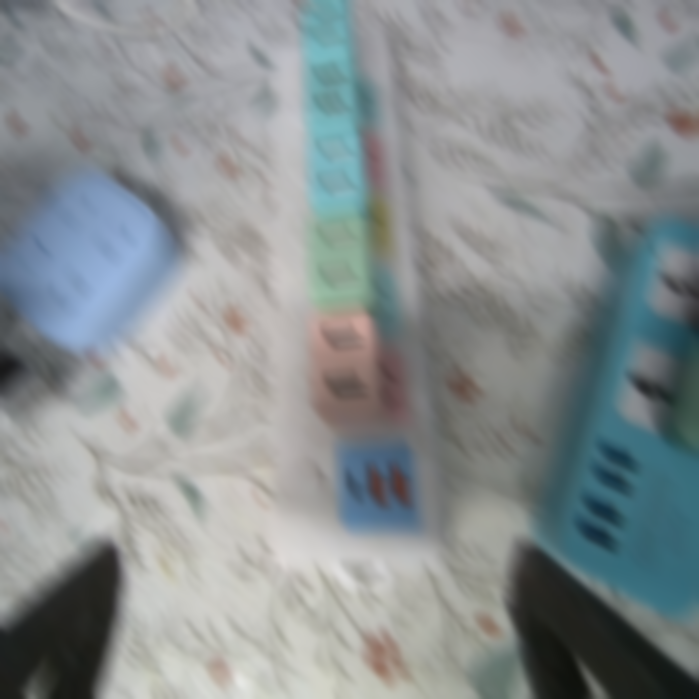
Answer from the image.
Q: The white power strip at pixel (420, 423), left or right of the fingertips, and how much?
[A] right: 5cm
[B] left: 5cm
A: A
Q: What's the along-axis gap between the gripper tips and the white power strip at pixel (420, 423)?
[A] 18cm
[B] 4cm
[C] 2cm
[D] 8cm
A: D
